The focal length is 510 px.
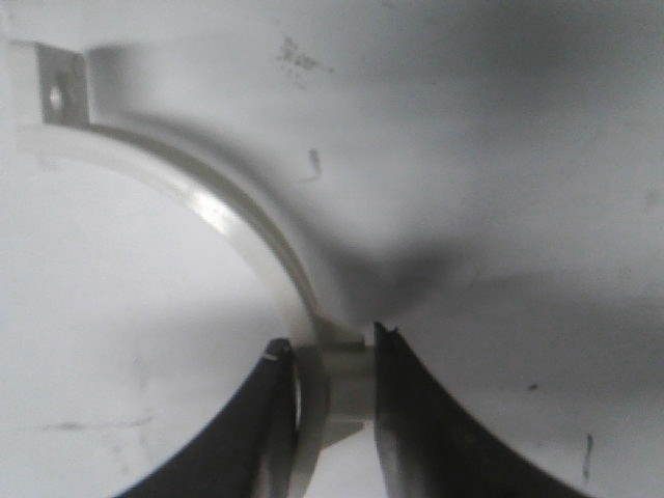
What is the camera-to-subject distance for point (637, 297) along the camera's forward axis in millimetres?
140

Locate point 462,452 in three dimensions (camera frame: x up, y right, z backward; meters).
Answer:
(-0.029, 0.018, -0.070)

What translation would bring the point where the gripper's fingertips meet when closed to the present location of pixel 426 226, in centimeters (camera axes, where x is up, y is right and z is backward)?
(3.5, 2.3, -1.9)

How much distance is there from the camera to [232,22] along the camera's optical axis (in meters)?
0.122

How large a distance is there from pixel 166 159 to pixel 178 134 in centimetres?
2.9

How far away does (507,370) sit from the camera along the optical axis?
0.483 feet

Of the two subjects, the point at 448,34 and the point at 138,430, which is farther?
the point at 138,430

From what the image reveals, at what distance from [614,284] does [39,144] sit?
14.4 centimetres

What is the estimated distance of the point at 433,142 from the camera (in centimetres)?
13.0

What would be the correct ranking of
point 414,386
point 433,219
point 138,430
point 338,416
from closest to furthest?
point 414,386 < point 338,416 < point 433,219 < point 138,430

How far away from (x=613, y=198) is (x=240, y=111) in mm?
98

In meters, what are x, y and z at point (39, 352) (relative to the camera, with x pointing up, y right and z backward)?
(-0.034, -0.084, -0.150)

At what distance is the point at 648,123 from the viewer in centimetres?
12.7

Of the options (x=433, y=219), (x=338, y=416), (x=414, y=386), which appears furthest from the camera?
(x=433, y=219)

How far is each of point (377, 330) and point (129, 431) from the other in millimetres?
85

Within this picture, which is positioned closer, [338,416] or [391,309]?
[338,416]

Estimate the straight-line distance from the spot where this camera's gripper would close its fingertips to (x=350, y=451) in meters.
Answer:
0.053

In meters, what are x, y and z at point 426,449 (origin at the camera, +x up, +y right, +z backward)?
(-0.030, 0.014, -0.072)

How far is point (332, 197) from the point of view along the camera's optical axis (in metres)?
0.134

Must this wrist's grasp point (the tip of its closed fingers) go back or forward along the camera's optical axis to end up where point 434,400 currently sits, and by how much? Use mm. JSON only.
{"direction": "back", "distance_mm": 32}

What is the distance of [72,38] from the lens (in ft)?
0.407

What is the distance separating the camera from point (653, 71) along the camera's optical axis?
124 millimetres

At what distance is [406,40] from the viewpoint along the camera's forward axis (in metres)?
0.123

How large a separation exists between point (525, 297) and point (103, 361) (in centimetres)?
12.2

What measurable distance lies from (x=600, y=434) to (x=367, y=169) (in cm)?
10.5

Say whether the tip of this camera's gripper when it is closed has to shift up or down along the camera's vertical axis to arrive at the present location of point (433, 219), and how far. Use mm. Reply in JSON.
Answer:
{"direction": "up", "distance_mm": 37}

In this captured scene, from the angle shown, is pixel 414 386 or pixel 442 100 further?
pixel 442 100
